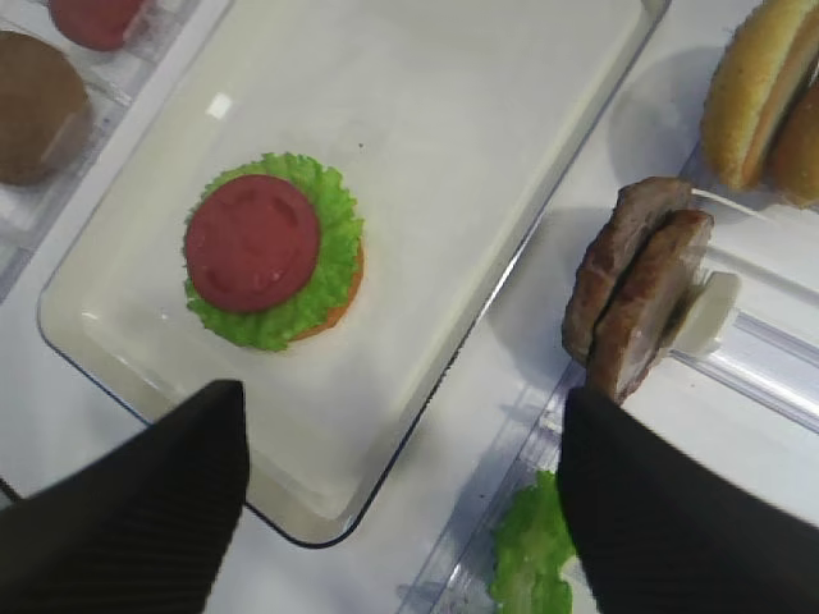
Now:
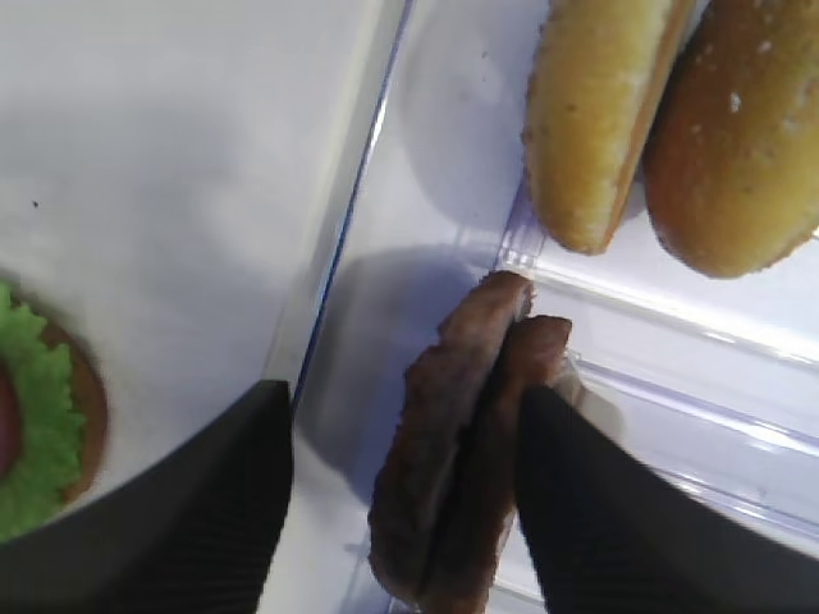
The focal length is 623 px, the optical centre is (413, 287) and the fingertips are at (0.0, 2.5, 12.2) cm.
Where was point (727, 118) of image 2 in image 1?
out of view
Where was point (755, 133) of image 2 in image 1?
out of view
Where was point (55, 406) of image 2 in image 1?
[342, 254]
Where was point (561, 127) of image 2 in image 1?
[732, 83]
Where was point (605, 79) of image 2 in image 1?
[761, 56]
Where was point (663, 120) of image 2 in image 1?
[788, 113]
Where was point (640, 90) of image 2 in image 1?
[779, 64]
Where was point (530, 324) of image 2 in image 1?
[684, 211]
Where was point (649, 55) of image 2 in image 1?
[786, 46]
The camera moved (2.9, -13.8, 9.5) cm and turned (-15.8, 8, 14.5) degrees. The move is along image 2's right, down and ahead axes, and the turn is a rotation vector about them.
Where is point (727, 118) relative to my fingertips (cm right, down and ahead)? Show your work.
Same point in image 1: out of view, so can't triangulate
Depth ≈ 13.4 cm
Right of the camera = (x - centre x) * depth / focal length = (727 - 413) * 13.4 / 623 = 6.8 cm
Down from the camera = (y - centre y) * depth / focal length = (118 - 287) * 13.4 / 623 = -3.6 cm
Offset = (right, down, depth) - fingertips = (6.8, -3.6, 13.4) - (0.0, 2.5, 12.2) = (6.8, -6.1, 1.2) cm
If I closed now, would that point be between the fingertips? no
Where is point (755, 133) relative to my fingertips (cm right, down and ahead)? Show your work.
Same point in image 1: out of view, so can't triangulate
Depth ≈ 12.8 cm
Right of the camera = (x - centre x) * depth / focal length = (755 - 413) * 12.8 / 623 = 7.0 cm
Down from the camera = (y - centre y) * depth / focal length = (133 - 287) * 12.8 / 623 = -3.2 cm
Offset = (right, down, depth) - fingertips = (7.0, -3.2, 12.8) - (0.0, 2.5, 12.2) = (7.0, -5.7, 0.6) cm
If I closed now, would that point be between the fingertips? no
